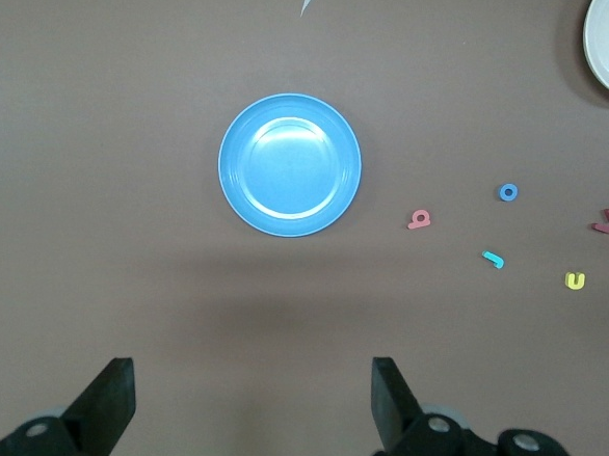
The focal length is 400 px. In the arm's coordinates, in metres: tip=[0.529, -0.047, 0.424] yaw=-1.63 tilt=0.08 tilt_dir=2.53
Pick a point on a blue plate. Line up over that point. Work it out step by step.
Blue plate: at (289, 155)
Where the gripper would land: (285, 211)
Gap right in the image ≈ 0.006 m
Gap up in the image ≈ 0.080 m
Image right, in the arm's axes = (cos(yaw), sin(yaw)) = (cos(-1.63), sin(-1.63)) = (-0.059, -0.998)
Image up, in the arm's axes = (-sin(yaw), cos(yaw)) = (0.998, -0.059)
Move = gap right × image right + gap up × image up = 0.006 × (-0.059, -0.998) + 0.080 × (0.998, -0.059) = (0.079, -0.011) m
Target = tip + move = (0.529, -0.047) + (0.079, -0.011) = (0.608, -0.058) m
Length of the move = √(0.079² + (-0.011)²) = 0.080 m
Lined up before moving (within 0.02 m)? 0.080 ≥ 0.02, so no
